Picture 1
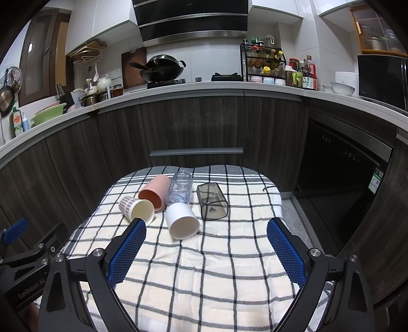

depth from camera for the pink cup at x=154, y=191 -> 38.2 cm
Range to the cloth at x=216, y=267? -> 26.3 cm
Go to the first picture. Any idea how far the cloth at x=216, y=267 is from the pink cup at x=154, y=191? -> 23.7 cm
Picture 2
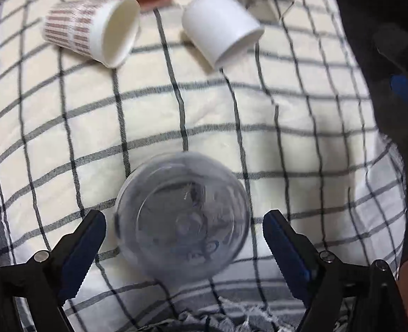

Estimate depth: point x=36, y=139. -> 18.1 cm
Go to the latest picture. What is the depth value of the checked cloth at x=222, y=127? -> 22.1 cm
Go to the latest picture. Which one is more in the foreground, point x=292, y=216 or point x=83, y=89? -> Point x=83, y=89
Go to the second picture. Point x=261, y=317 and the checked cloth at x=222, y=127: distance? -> 26.9 cm
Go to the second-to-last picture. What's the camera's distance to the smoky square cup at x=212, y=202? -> 37.5 cm
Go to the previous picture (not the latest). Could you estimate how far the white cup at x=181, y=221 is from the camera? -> 30.6 cm
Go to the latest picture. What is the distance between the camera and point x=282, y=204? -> 24.1 cm
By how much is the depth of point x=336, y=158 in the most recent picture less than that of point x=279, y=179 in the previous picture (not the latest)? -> 74.5 cm
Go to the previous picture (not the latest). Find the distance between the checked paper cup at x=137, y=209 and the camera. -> 33.9 cm
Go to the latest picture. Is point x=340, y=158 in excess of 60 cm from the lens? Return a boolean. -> False
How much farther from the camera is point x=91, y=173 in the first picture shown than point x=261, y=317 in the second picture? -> 59.0 cm
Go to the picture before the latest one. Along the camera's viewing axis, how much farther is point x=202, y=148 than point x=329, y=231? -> 36.4 cm
